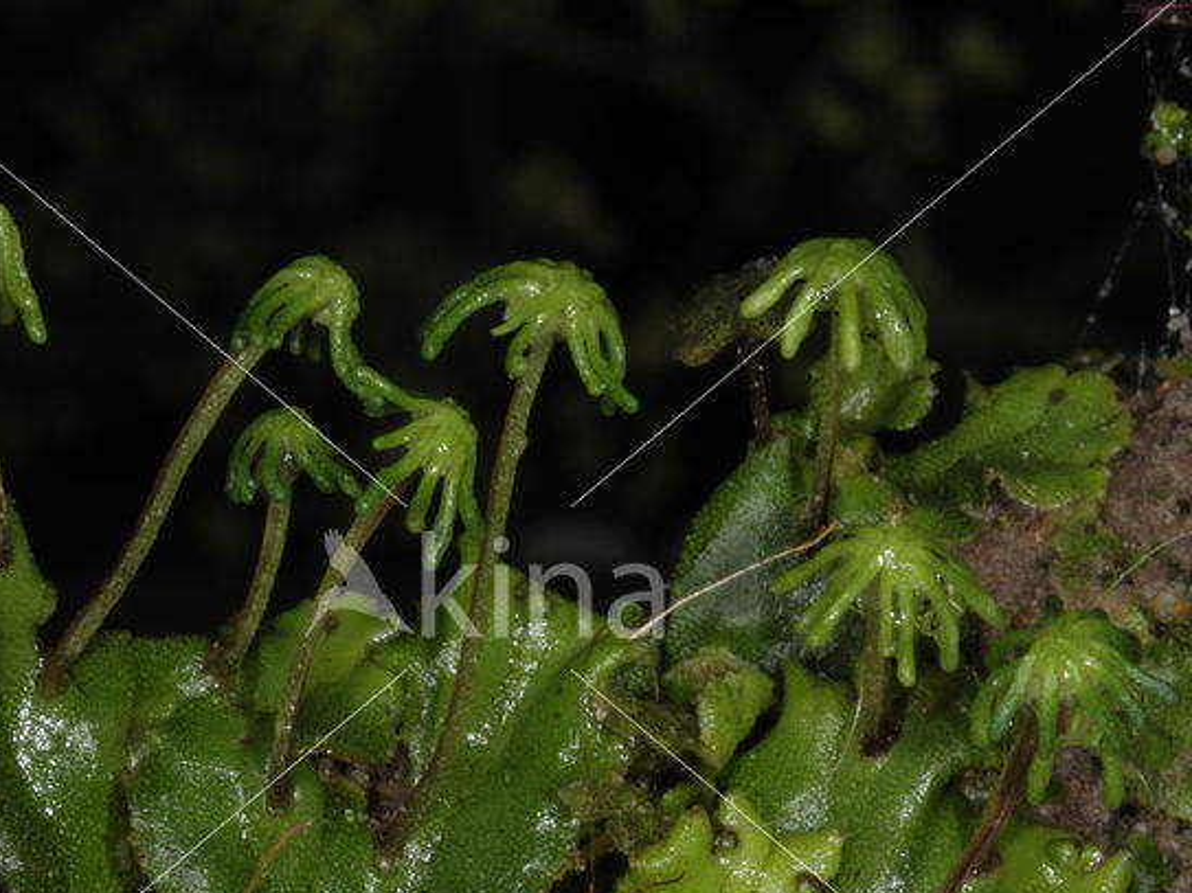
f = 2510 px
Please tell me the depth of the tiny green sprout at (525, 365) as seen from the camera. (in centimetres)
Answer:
12.9 centimetres
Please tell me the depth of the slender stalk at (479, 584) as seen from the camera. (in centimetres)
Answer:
13.6 centimetres
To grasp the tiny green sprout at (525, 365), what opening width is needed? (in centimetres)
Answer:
1.1 centimetres
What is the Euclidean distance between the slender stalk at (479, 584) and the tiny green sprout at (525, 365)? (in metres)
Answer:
0.014 metres
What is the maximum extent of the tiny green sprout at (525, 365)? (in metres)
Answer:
0.031 metres
